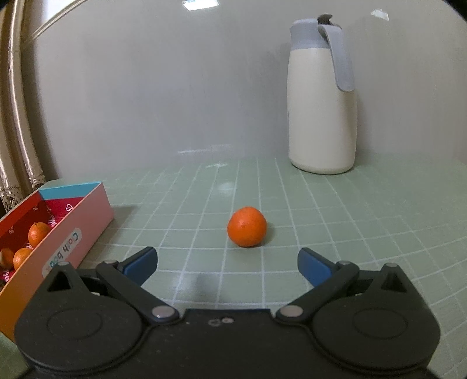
To fit around the orange at 247,226, the fingers should spread 3.7 cm.
Between the white bottle at 321,100 and the orange at 247,226, the nearer to the camera turns out to be the orange.
